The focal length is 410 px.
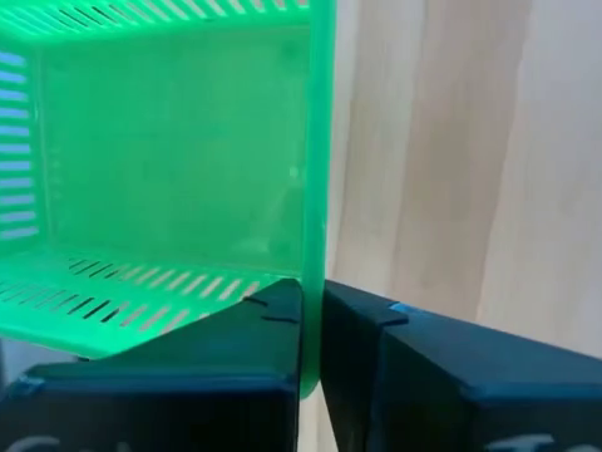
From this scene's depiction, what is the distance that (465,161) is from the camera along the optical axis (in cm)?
22.2

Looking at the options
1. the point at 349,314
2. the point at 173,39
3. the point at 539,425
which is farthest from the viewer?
the point at 173,39

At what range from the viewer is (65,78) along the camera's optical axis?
20.4 centimetres

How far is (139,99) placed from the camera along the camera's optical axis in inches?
7.80

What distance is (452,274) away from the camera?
0.234 m

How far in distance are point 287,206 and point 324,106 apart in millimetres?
104

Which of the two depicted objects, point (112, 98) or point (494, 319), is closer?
point (112, 98)

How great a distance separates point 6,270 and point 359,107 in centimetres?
20.6

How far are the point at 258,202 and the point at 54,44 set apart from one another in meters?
0.136

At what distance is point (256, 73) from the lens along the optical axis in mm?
182

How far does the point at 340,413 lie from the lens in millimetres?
77

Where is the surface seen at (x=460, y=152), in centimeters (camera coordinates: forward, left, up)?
(22.2, -8.5, 3.9)

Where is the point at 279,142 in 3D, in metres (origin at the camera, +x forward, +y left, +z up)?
(0.186, 0.010, 0.038)

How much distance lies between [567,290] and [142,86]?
9.56 inches

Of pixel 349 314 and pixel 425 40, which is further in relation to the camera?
pixel 425 40

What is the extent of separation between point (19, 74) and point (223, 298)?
6.28 inches

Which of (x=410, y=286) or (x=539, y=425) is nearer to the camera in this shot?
(x=539, y=425)

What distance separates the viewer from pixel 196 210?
202 mm

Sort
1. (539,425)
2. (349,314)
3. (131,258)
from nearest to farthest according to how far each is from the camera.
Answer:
(539,425), (349,314), (131,258)

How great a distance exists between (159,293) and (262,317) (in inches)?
5.19

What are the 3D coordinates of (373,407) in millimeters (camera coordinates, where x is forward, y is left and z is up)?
(62, -11, -28)

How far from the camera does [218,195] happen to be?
0.197 m

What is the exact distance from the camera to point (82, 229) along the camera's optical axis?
221mm
